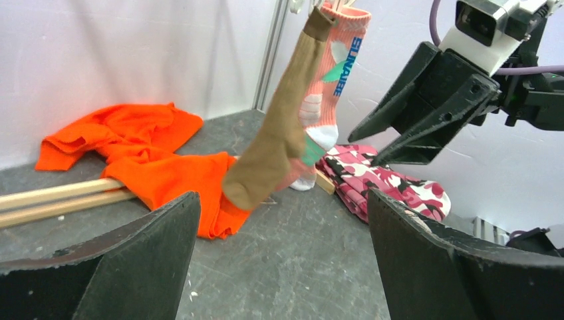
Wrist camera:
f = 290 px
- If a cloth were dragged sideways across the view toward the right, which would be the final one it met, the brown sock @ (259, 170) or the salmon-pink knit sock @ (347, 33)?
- The salmon-pink knit sock
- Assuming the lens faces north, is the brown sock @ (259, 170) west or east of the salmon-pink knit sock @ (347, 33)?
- West
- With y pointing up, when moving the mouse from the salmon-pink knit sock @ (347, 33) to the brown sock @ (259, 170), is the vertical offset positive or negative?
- Negative
